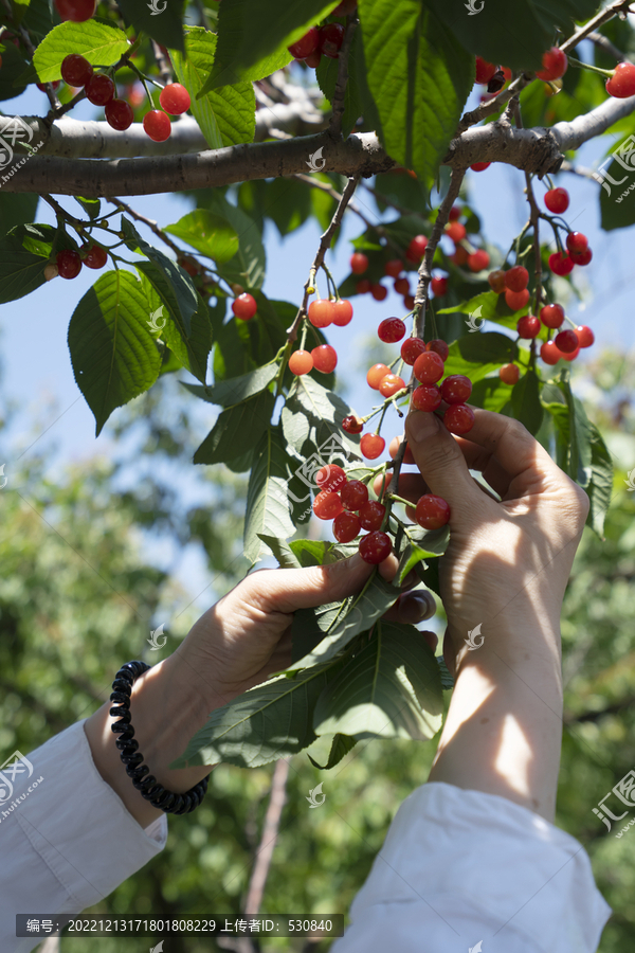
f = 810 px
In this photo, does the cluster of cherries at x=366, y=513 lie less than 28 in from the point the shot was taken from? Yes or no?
Yes
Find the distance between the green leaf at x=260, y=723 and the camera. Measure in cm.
~30.7 cm
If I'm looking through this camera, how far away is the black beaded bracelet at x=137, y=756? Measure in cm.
~42.9 cm
